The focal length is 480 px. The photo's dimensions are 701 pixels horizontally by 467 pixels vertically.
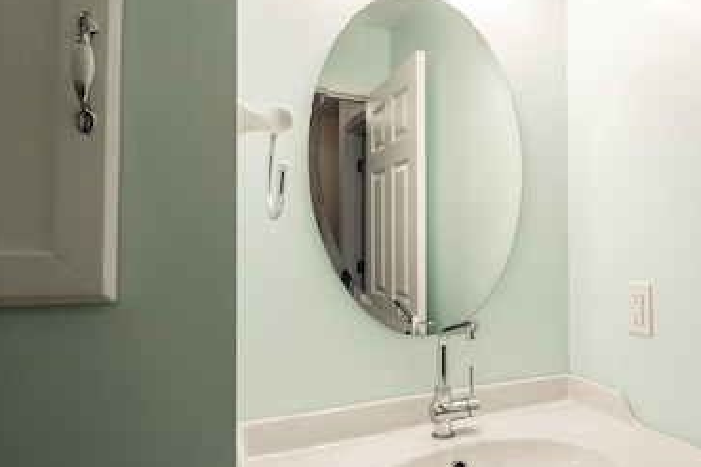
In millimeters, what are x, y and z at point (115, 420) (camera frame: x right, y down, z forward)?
(-220, 182, 522)

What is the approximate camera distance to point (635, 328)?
98 centimetres

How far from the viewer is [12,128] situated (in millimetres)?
505

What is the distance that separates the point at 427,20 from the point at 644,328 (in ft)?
2.90

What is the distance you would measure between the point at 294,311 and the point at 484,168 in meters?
0.57

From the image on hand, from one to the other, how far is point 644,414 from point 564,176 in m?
0.63

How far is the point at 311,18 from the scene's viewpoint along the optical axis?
1061 mm

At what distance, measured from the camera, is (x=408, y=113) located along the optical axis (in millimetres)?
1121

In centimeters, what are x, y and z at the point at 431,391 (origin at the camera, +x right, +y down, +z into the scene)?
(20, 37, 111)

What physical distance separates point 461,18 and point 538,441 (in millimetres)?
1011

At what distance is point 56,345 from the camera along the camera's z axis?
511mm

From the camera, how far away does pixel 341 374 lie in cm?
107

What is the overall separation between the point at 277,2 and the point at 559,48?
743 millimetres

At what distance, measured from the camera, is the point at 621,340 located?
1027 millimetres

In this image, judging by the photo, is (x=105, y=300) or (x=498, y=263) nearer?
(x=105, y=300)

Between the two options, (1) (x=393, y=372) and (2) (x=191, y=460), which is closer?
(2) (x=191, y=460)

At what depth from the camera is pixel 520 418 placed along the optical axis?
1101 mm

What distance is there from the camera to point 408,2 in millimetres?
1114

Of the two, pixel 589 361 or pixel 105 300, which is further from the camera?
pixel 589 361

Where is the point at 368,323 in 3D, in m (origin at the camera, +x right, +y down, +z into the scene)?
(0.05, 0.20, 1.08)

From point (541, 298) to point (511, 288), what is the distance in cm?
10
